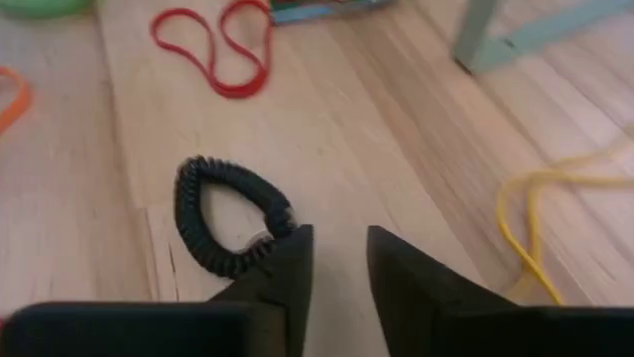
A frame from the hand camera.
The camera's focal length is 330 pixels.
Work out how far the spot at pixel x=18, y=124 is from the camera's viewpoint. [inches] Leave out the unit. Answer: 6.2
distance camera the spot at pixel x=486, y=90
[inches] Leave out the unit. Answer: 5.9
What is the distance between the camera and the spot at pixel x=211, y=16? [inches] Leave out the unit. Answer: 7.3
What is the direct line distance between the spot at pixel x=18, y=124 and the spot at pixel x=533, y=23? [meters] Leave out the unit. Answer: 0.262
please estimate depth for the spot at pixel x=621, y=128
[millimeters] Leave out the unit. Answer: 137
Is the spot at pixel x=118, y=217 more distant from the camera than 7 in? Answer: No.
